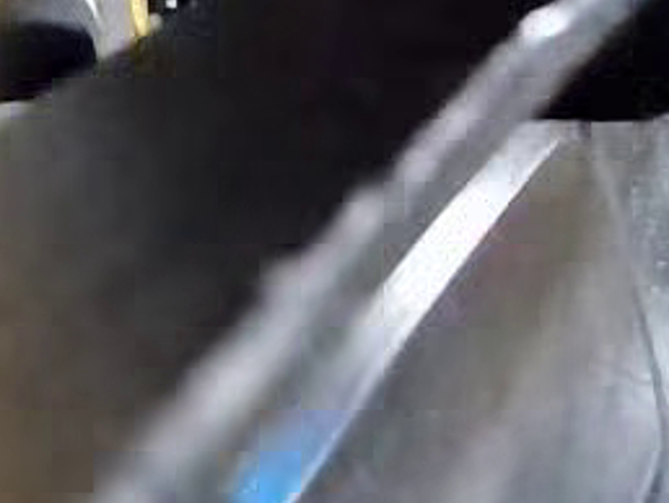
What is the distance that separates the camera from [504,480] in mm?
125

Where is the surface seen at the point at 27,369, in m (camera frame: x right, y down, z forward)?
(-0.019, 0.007, 0.049)

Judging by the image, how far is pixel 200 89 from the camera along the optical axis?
0.197ft

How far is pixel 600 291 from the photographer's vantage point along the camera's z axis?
13.0 cm

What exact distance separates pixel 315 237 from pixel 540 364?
81mm

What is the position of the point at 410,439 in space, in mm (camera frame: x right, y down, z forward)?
(10, 25, 110)

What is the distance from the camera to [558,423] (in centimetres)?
13.0

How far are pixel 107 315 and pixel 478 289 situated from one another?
7.1 cm

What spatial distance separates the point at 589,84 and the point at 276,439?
0.08 m

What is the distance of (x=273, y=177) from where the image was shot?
55 millimetres

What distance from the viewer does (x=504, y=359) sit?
119 mm

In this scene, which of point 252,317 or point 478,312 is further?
point 478,312

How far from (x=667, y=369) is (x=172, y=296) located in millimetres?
118

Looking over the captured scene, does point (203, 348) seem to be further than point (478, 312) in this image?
No

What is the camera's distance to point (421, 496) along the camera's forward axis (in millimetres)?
113

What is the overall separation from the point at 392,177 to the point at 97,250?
0.02 metres

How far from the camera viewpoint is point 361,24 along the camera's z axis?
0.06m

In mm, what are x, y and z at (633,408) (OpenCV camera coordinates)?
(49, 26, 142)

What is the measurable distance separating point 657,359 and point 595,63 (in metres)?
0.08

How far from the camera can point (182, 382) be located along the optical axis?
0.05 metres
